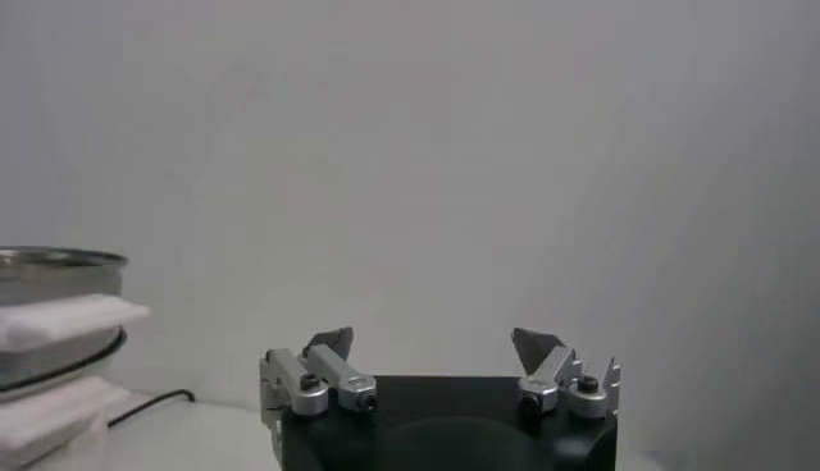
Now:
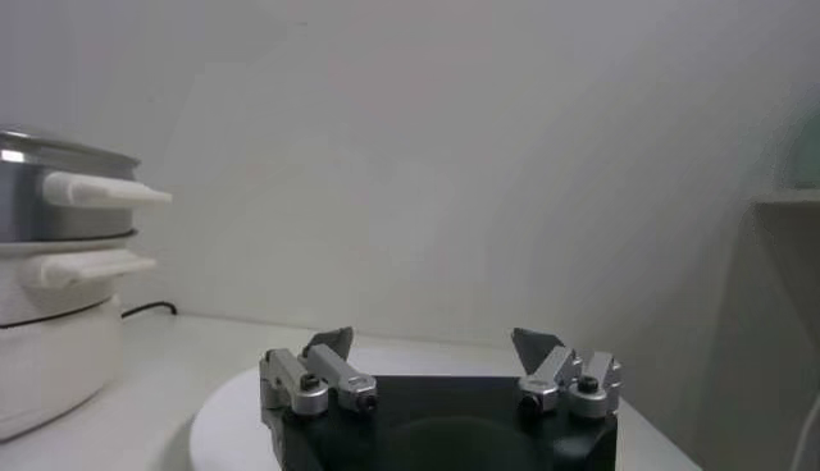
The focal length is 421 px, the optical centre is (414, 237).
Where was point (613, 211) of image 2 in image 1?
[696, 279]
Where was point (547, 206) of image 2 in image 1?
[612, 275]
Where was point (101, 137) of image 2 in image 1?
[121, 213]
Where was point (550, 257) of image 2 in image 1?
[618, 336]
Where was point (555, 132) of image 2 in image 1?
[617, 187]
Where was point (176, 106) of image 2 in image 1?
[193, 178]
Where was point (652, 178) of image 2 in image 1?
[747, 237]
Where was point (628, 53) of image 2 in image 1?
[705, 87]
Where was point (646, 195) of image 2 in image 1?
[739, 257]
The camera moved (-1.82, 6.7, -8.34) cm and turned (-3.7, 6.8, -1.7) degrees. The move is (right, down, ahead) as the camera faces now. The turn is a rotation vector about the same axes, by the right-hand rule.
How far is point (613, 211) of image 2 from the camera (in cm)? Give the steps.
In image 1: (696, 279)
Lens distortion: small
Without the rotation = (696, 279) rotated by (3.7, -6.8, 1.7) degrees = (627, 257)
Disparity in y = 257 − 211 = 46 px
Pixels from centre = 257 − 237 = 20 px
Depth = (focal length × move down − pixels from centre × move ahead) / disparity = (421 × 6.7 − 20 × (-8.34)) / 46 = (2820.7 − (-166.8)) / 46 = 2987.5 / 46 = 64.9 cm
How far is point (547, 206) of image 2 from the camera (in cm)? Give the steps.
In image 1: (612, 275)
Lens distortion: small
Without the rotation = (612, 275) rotated by (3.7, -6.8, 1.7) degrees = (553, 251)
Disparity in y = 251 − 206 = 45 px
Pixels from centre = 251 − 237 = 14 px
Depth = (focal length × move down − pixels from centre × move ahead) / disparity = (421 × 6.7 − 14 × (-8.34)) / 45 = (2820.7 − (-116.76)) / 45 = 2937.46 / 45 = 65.3 cm
